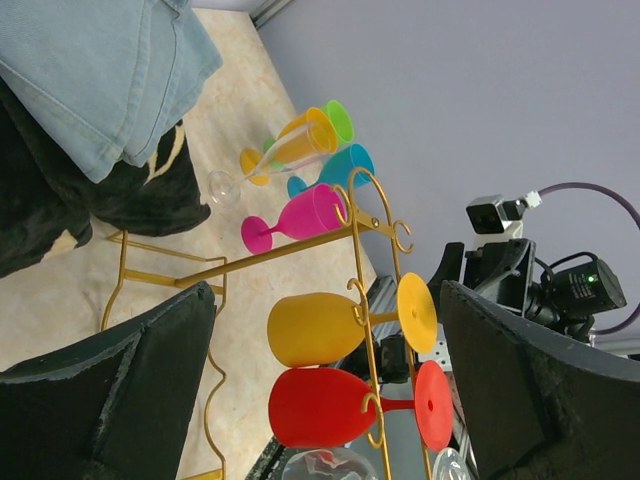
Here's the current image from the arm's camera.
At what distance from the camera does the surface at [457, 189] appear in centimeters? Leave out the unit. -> 90.0
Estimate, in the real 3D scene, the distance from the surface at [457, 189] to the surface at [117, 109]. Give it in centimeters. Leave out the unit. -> 75.3
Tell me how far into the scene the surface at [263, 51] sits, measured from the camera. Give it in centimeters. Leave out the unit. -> 88.5
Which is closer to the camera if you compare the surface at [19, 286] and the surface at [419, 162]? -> surface at [19, 286]
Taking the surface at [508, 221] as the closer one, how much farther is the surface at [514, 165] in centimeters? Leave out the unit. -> 37.8
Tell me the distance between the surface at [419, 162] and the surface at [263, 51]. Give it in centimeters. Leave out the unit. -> 43.9
